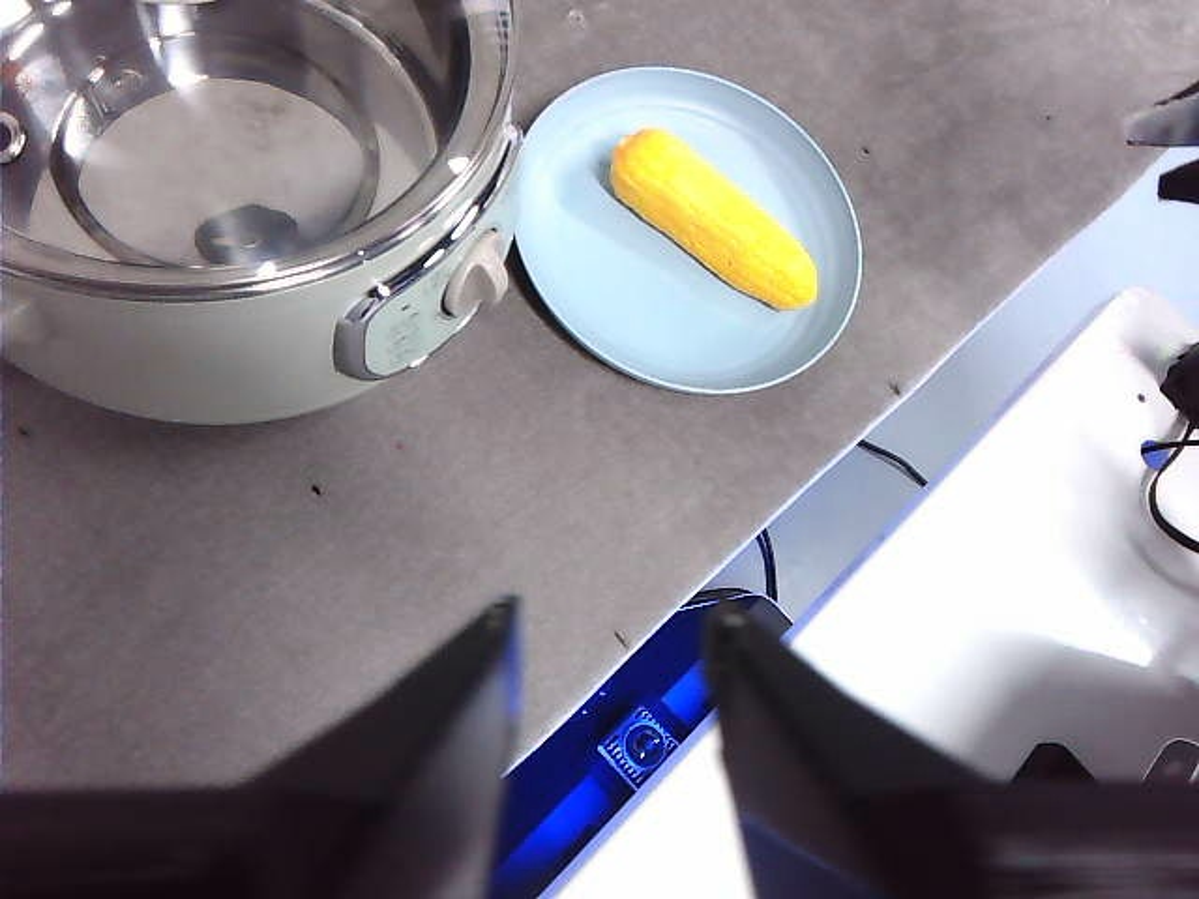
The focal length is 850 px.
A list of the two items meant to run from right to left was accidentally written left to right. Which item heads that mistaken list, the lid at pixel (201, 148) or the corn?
the lid
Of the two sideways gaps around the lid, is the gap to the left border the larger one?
no
